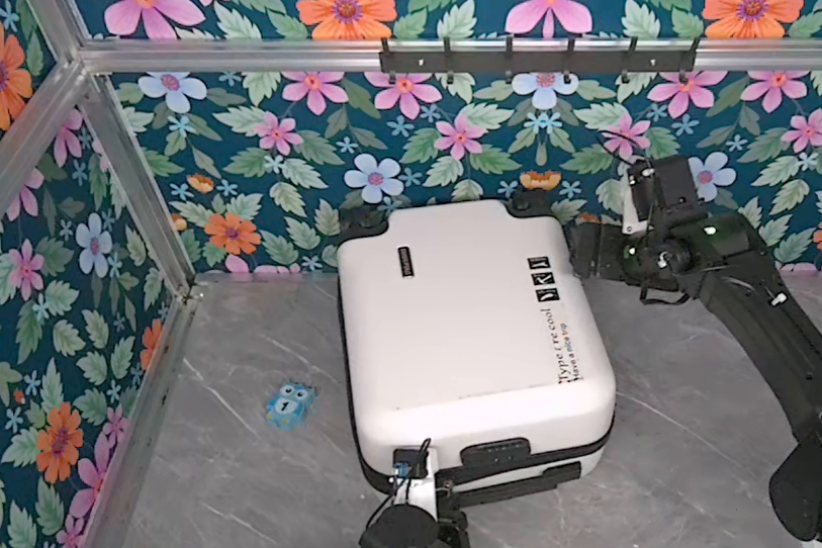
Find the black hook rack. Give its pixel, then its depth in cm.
(509, 60), 94.1 cm
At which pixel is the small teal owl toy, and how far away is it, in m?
(288, 408), 1.044 m
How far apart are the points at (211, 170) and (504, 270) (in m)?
0.494
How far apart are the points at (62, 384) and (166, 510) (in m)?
0.209
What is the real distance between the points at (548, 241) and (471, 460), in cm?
31.5
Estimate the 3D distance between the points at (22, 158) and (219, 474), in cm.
44.8
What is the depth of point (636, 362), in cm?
111.1
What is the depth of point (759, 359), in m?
0.655
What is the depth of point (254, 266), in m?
1.242
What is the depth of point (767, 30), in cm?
94.1
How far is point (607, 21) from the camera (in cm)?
92.7
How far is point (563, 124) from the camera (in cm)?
105.0
